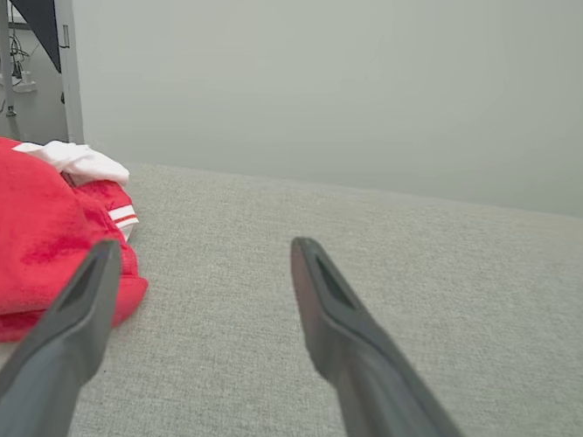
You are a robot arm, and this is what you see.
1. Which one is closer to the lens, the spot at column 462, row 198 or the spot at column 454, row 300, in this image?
The spot at column 454, row 300
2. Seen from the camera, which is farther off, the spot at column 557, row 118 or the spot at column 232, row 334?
The spot at column 557, row 118
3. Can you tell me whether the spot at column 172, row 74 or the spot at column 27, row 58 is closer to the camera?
The spot at column 172, row 74
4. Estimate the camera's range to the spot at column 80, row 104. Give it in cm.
66.3 cm
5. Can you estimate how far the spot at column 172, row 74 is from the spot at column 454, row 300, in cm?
51.0 cm
